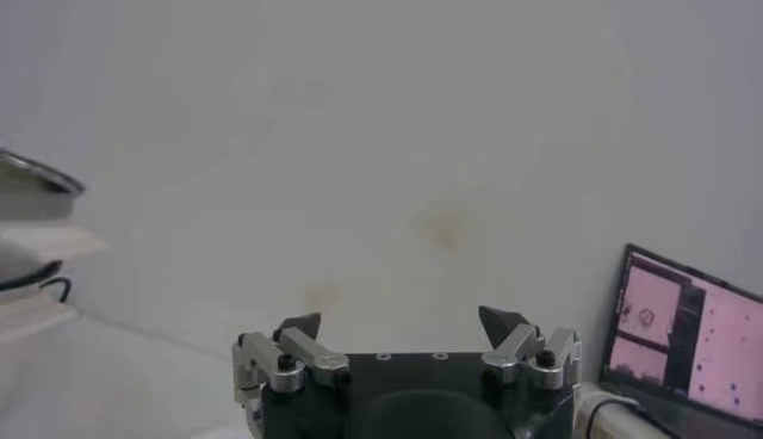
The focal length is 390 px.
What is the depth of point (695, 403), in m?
0.694
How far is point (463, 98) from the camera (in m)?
0.668
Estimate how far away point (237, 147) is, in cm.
62.3
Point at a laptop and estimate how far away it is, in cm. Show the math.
Position in the image: (684, 340)
Edge pixels: (677, 416), (706, 274)
Size in the image = √((706 - 677)² + (416 - 274)²) = 145 px
Physical size ≈ 26.7 cm
Distance from the camera = focal length · physical size / size in the image = 390 · 26.7 / 145 = 71.8 cm
